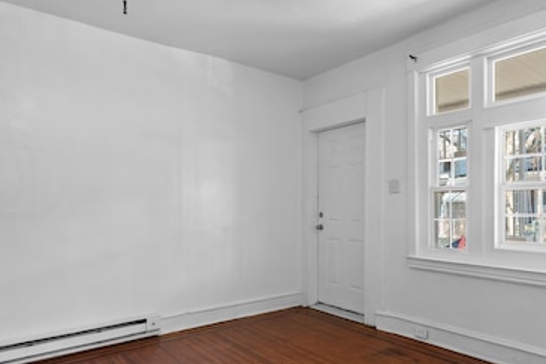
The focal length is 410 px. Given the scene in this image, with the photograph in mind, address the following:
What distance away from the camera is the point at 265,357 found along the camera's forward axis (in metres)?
3.32

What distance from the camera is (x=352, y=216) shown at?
178 inches

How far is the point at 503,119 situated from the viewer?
118 inches

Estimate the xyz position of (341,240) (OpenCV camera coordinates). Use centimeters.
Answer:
(82, 69, 464)

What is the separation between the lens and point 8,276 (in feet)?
11.5

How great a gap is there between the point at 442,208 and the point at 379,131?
1.02 meters

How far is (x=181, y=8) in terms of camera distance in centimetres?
348

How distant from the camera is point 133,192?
13.3 ft

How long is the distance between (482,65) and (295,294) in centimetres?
324

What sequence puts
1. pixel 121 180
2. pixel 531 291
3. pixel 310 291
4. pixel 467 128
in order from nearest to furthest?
pixel 531 291 → pixel 467 128 → pixel 121 180 → pixel 310 291

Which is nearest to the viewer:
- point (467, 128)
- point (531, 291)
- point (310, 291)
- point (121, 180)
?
point (531, 291)

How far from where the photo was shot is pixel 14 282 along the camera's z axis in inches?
138

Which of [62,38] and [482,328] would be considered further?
[62,38]

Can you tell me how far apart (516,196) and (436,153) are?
84 centimetres

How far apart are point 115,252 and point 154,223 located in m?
0.43

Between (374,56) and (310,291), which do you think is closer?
(374,56)

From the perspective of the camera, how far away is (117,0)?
3447mm

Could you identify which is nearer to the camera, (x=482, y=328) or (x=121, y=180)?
(x=482, y=328)

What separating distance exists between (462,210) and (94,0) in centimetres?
338

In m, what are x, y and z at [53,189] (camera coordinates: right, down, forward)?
(-1.78, 0.08, 3.72)

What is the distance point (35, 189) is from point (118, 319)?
4.27ft

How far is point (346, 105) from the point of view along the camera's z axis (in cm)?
447

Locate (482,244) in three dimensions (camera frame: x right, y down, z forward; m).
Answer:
(1.71, 0.51, 3.10)
